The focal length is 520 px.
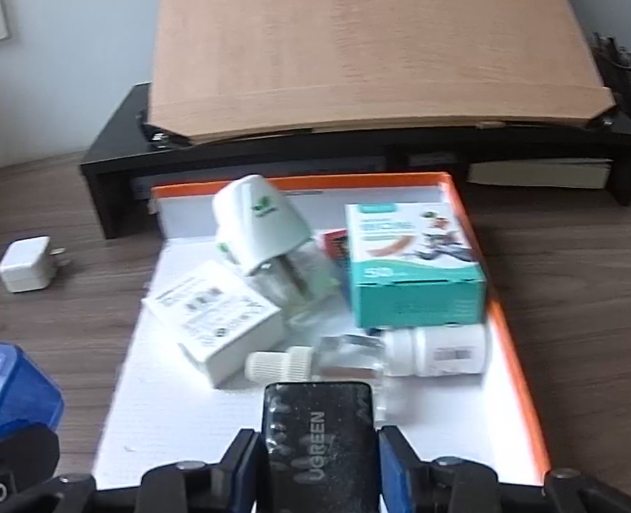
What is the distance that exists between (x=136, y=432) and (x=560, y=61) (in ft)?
1.451

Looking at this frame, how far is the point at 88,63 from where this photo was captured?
55.3 centimetres

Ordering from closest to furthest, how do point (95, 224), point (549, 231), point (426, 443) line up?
point (426, 443) < point (549, 231) < point (95, 224)

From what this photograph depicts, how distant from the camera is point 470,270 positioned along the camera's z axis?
28.1cm

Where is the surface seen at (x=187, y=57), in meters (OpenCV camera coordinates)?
(-0.107, -0.170, 0.421)

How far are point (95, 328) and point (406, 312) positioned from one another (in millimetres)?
218

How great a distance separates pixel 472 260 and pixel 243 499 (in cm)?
22.3

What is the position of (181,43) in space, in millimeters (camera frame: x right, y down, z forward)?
(-115, -187, 426)

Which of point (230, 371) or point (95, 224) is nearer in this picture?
point (230, 371)

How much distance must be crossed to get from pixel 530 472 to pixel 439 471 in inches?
5.69

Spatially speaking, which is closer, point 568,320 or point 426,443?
point 426,443

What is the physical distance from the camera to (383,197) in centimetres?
40.4

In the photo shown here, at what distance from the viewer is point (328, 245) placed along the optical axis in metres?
0.372

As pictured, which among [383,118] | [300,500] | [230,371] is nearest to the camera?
[300,500]

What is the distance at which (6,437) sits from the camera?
0.125 m

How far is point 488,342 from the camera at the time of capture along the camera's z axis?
28.3 cm

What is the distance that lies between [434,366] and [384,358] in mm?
28

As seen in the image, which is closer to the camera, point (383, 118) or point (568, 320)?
point (568, 320)

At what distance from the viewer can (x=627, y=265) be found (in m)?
0.375

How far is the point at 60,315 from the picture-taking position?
36.7 cm

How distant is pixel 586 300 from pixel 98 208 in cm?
39.2

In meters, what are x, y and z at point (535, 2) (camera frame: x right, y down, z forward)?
(0.207, -0.247, 0.435)

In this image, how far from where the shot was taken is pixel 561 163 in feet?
1.458
